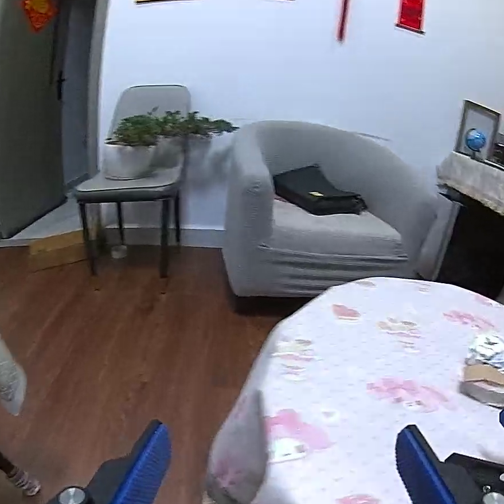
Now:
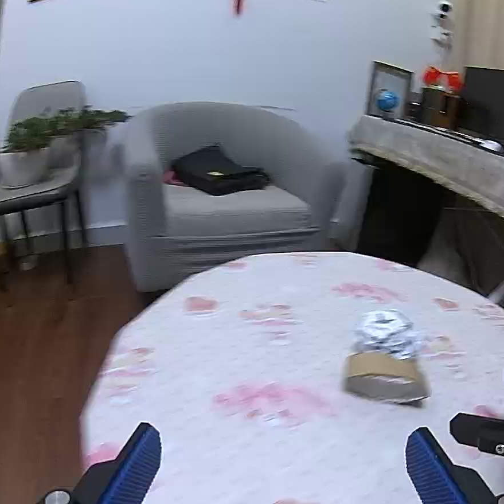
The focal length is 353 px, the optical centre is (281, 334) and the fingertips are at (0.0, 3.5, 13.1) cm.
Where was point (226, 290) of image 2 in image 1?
[363, 304]
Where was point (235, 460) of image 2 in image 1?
[387, 431]
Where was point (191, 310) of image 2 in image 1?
[339, 315]
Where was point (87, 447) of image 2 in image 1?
[268, 411]
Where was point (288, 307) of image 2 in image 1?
[413, 324]
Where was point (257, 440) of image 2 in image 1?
[401, 419]
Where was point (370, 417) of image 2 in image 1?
[478, 414]
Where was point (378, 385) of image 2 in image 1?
[484, 391]
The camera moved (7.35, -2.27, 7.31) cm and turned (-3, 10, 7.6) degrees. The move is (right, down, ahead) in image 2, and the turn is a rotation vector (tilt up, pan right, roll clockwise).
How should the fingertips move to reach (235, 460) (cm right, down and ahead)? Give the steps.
In image 1: (387, 431)
Lens distortion: too large to triangulate
Estimated depth: about 20.3 cm
Right of the camera: about -2.8 cm
Down from the camera: about 7.7 cm
Offset = (right, down, depth) - fingertips = (-2.8, 7.7, 20.3) - (0.0, 3.5, 13.1) = (-2.8, 4.2, 7.2) cm
Between the fingers? no
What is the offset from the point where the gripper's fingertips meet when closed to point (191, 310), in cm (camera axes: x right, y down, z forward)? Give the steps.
In image 1: (339, 315)
Lens distortion: small
Corrected for the turn = (339, 315) rotated by (3, -10, -7.6) degrees = (273, 293)
Shift in x = 273 - 191 = 82 px
Pixels from centre = 273 - 281 = -8 px
Depth = (focal length * move right - pixels from centre * move ahead) / shift = (353 * 7.35 - (-8) * 7.31) / 82 = (2594.55 - (-58.48)) / 82 = 2653.03 / 82 = 32.4 cm
Right of the camera: about -8.4 cm
Down from the camera: about -2.2 cm
Offset = (right, down, depth) - fingertips = (-8.4, -2.2, 32.4) - (0.0, 3.5, 13.1) = (-8.4, -5.7, 19.3) cm
Between the fingers? no
